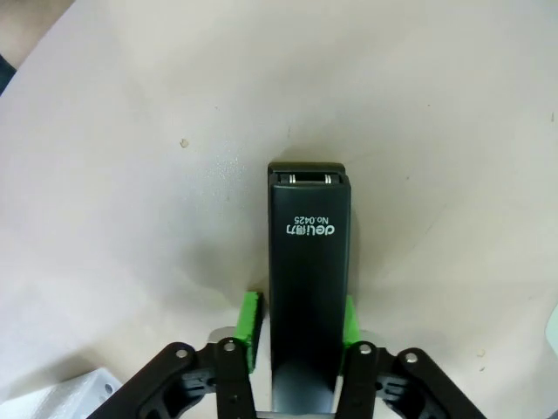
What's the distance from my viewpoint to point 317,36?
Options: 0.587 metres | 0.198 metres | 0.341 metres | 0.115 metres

0.115 metres

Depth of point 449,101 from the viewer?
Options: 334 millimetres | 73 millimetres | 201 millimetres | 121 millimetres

121 millimetres

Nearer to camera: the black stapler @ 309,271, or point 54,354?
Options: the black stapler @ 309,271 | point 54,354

the black stapler @ 309,271

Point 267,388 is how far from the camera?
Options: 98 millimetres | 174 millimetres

174 millimetres

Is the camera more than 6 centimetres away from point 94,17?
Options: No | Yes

Yes

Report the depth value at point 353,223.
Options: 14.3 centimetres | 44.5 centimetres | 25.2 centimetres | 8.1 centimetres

14.3 centimetres

